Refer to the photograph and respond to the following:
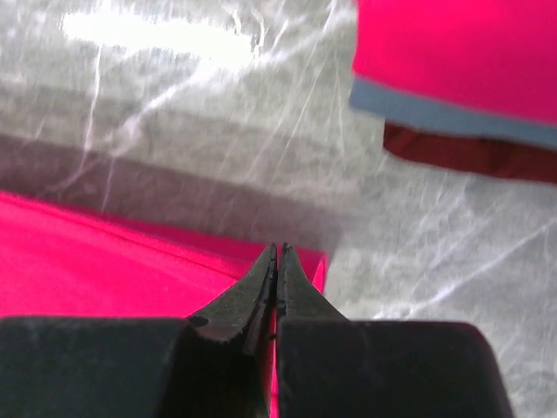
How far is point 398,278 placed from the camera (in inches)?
9.16

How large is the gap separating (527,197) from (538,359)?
0.118 meters

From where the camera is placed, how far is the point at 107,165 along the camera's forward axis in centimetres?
24.0

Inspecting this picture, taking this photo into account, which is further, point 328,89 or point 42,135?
point 42,135

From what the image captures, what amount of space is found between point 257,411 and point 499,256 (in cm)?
19.8

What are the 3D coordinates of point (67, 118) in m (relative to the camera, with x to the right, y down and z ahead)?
(-0.133, -0.057, 0.233)

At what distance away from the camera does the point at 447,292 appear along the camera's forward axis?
9.05 inches

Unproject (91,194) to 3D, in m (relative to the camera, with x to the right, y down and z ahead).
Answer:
(-0.127, -0.010, 0.251)

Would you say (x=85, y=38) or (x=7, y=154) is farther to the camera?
(x=7, y=154)

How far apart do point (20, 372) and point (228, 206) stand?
0.670ft

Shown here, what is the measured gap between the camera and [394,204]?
215 mm

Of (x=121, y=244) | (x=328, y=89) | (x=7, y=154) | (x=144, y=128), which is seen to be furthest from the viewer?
(x=7, y=154)

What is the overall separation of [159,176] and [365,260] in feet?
0.468

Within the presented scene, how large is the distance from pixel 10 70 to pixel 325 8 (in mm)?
195

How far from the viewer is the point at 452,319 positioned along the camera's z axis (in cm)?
23.6

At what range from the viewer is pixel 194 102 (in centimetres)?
21.5

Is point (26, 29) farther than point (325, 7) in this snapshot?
Yes

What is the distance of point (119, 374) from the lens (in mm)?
31

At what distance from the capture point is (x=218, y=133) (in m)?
0.219

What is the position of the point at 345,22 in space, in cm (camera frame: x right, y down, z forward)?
(3.4, -9.6, 18.6)

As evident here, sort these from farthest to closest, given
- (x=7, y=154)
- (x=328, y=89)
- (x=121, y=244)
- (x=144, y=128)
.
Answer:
(x=7, y=154)
(x=144, y=128)
(x=328, y=89)
(x=121, y=244)

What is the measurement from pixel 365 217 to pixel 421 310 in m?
0.077

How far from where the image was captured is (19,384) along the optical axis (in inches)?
1.23
